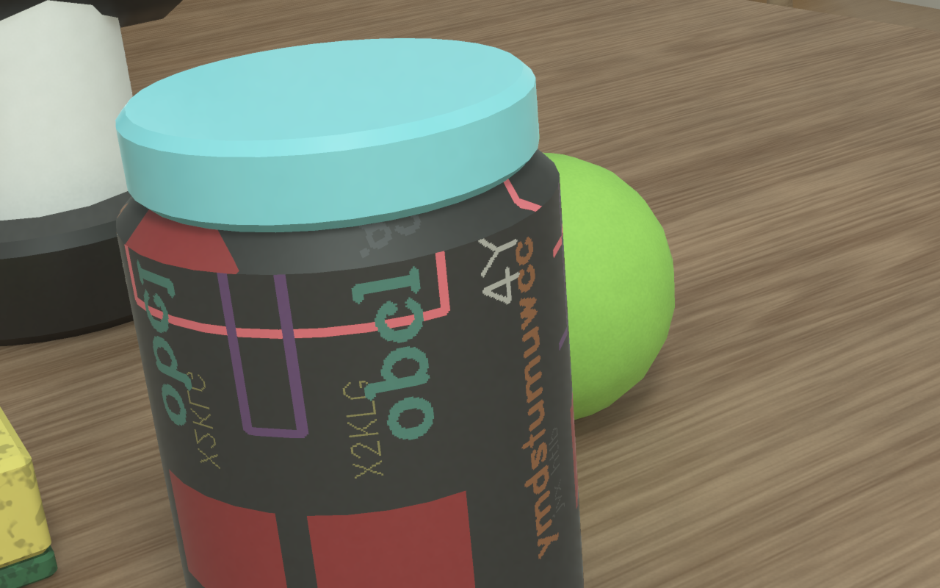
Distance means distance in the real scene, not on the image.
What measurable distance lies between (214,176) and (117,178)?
259mm

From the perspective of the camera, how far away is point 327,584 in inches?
9.00

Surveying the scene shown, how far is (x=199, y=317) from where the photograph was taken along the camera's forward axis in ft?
0.705

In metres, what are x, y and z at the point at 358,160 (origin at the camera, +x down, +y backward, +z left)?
(-0.020, -0.203, 0.017)

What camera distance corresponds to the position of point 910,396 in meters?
0.350

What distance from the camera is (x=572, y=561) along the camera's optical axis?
257mm

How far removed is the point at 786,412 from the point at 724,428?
0.060ft

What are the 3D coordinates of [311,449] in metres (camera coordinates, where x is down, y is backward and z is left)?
(0.025, -0.218, 0.026)

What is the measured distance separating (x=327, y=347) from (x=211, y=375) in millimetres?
22

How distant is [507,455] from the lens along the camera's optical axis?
0.230 meters

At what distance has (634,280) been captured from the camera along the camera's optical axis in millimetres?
321

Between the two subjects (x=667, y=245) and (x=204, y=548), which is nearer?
(x=204, y=548)

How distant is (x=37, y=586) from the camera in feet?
0.992

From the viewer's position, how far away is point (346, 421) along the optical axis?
216 millimetres

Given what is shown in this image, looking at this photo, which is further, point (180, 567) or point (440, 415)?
point (180, 567)

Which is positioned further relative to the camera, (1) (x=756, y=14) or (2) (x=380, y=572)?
(1) (x=756, y=14)

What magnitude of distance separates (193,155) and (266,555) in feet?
0.231
